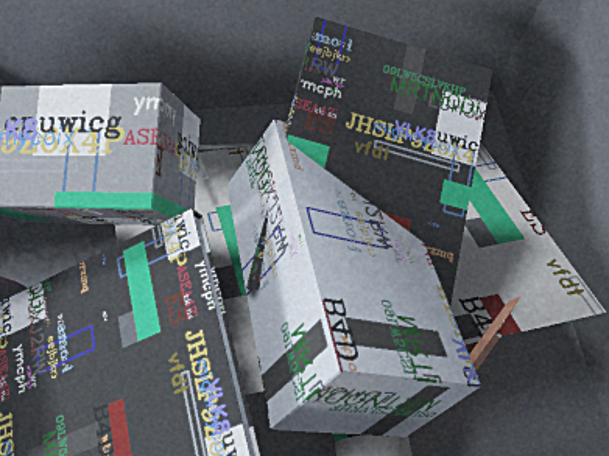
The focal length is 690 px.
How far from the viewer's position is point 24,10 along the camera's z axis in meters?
0.476

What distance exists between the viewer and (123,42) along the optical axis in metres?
0.522

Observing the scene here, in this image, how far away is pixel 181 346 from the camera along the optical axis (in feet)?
1.109

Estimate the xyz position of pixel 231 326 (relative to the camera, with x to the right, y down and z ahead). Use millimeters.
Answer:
(-46, 61, 436)

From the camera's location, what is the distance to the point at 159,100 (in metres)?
0.354

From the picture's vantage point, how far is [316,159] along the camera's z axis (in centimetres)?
40.6

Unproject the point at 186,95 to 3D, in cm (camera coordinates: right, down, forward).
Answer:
(-10.4, -11.6, 59.4)

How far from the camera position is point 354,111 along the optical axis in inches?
16.34

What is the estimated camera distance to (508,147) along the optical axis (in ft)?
2.062

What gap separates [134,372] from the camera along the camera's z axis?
0.343 m

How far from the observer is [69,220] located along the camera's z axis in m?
0.412

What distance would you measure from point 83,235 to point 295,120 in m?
0.236

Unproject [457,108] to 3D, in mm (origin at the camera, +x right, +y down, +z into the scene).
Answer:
(94, -74, 430)
